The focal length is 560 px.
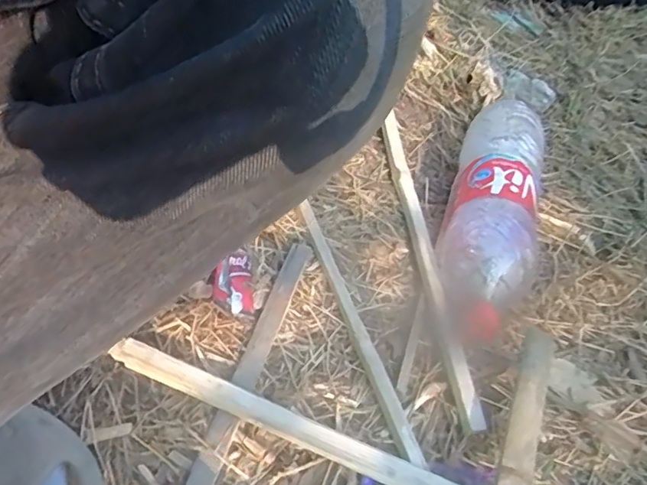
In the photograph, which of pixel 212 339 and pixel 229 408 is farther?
pixel 212 339

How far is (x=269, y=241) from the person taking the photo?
1.707 feet

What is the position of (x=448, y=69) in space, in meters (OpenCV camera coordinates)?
(0.171, -0.236, 0.761)

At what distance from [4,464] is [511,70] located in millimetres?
752

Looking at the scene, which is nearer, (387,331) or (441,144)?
(387,331)

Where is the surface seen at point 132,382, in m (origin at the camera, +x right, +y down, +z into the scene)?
(-0.144, 0.106, 0.420)

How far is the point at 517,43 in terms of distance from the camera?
0.846m

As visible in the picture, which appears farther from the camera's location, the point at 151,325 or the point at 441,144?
the point at 441,144

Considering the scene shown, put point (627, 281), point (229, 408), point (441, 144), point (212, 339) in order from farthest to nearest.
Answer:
point (441, 144), point (627, 281), point (212, 339), point (229, 408)

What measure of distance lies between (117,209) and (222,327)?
0.298 m

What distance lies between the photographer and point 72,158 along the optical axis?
154 mm

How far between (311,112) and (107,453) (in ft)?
1.134

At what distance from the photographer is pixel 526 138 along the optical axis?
0.566 meters

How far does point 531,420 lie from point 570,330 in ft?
0.534

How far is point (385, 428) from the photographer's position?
1.396ft

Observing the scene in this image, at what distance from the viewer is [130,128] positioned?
138 millimetres

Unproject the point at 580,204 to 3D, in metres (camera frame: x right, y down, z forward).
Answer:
(0.294, -0.043, 0.638)

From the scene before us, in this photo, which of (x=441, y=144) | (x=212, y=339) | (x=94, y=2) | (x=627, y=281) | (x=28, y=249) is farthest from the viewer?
(x=441, y=144)

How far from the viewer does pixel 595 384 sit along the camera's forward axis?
0.490 meters

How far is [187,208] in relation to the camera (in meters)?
0.167

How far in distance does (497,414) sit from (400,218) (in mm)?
213

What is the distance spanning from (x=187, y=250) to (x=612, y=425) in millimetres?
419

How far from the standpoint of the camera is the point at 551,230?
23.66 inches
